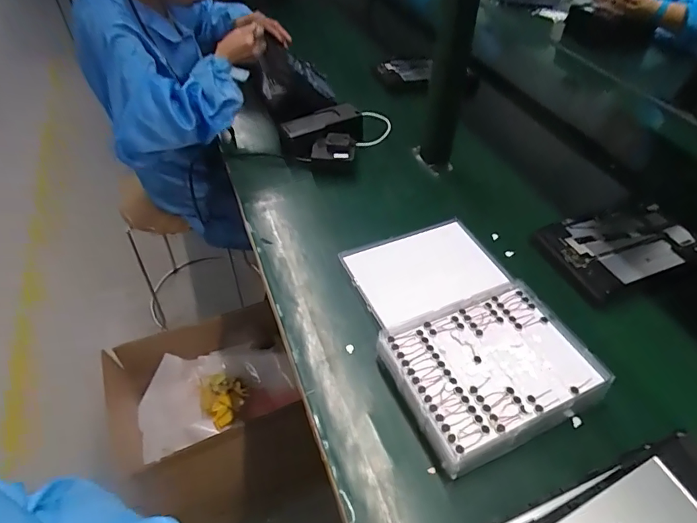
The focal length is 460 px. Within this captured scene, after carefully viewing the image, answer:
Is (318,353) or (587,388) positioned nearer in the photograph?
(587,388)

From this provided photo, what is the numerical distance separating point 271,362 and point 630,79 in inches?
54.46

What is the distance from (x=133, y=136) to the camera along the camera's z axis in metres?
0.89

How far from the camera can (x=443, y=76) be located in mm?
748

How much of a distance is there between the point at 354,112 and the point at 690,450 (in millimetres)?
716

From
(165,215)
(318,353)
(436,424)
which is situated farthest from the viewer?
(165,215)

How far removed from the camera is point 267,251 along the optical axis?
2.280 feet

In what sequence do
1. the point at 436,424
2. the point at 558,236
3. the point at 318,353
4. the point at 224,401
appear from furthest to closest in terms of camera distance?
the point at 224,401
the point at 558,236
the point at 318,353
the point at 436,424

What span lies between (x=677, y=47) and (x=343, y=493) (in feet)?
5.00

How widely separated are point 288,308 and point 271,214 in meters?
0.22

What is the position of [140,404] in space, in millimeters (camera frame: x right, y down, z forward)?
(-463, 319, 1043)

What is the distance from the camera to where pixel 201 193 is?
1.13 meters

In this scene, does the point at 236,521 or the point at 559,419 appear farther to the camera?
the point at 236,521

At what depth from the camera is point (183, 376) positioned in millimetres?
1054

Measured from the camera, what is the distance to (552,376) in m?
0.50

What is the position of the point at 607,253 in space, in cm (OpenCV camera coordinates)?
(38.7, -1.1, 66.2)

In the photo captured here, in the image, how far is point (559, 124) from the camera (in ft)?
4.11

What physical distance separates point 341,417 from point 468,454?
0.14 m

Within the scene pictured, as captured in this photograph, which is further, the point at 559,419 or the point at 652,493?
the point at 559,419

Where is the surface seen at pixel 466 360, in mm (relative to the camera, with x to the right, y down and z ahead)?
(135, 113, 513)

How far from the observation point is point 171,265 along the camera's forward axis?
5.534ft

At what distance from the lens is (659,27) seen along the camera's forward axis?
1280mm

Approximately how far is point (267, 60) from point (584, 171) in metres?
1.00
